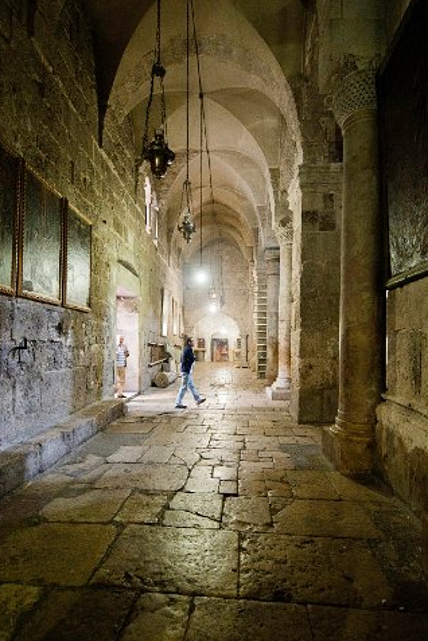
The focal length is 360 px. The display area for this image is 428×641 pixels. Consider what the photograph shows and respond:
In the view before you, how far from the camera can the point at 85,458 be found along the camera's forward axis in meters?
3.80

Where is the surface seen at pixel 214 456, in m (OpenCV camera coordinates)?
(0.00, 1.54, 3.95)

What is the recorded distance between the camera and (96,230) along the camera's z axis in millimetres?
6084

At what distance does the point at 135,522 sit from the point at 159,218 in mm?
11137

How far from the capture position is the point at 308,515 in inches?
100.0

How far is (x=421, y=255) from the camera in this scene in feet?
9.06

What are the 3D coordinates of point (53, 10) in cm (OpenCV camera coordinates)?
(-192, -367, 463)

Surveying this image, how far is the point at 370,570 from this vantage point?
1907mm

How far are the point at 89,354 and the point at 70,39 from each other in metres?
4.35

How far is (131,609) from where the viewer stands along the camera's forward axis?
1.56 meters

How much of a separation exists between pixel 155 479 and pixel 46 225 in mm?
3128

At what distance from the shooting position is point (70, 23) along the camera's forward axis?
17.2 ft

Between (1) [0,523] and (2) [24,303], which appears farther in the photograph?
(2) [24,303]

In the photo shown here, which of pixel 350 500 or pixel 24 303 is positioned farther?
pixel 24 303

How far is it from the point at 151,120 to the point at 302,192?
15.8ft

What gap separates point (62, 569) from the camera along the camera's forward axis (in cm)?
185

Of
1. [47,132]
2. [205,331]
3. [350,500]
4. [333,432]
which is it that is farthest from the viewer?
[205,331]

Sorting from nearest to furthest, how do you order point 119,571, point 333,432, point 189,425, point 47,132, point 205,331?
point 119,571, point 333,432, point 47,132, point 189,425, point 205,331

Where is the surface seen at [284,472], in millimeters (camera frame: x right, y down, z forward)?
(695, 1506, 3463)

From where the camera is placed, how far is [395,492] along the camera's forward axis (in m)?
2.91

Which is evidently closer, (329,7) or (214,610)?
(214,610)

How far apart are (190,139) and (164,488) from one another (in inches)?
393

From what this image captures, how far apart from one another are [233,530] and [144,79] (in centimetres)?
762
